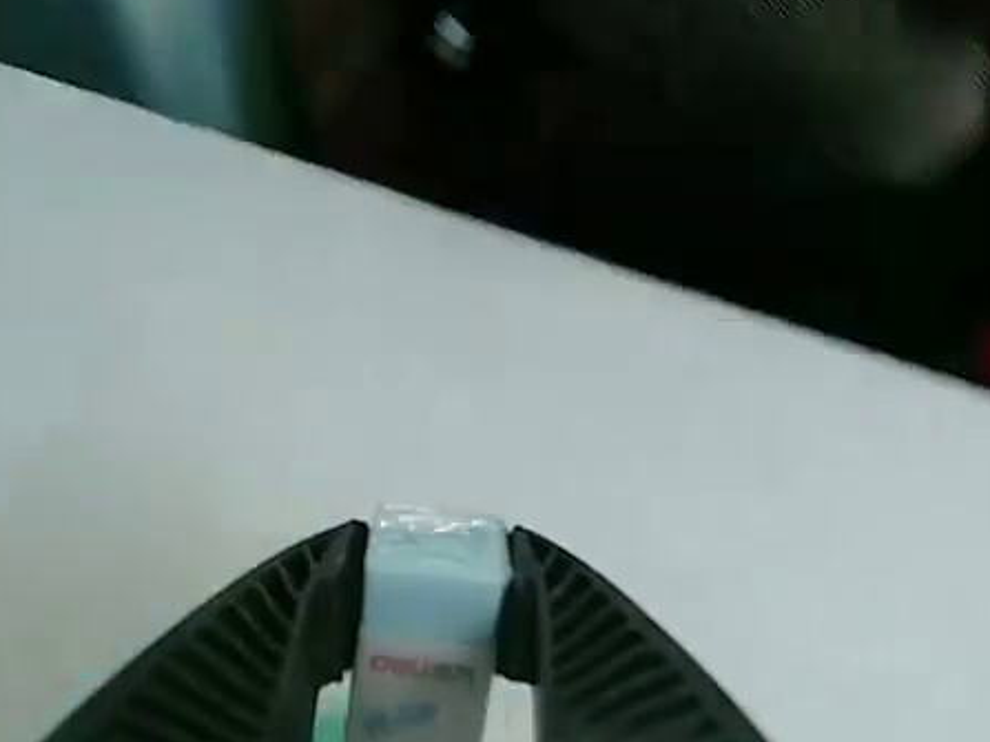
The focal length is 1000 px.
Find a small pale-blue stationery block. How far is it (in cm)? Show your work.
Pixel: (428, 709)
Edge pixels: (347, 712), (484, 729)
Apparent size = sqrt((484 - 347)^2 + (729 - 712)^2) = 138 px
Actual size: about 1.8 cm
Depth = focal length * actual size / apparent size = 1000 * 1.8 / 138 = 13.0 cm
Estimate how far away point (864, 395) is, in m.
0.450
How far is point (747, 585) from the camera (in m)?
0.403
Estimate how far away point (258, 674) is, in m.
0.096
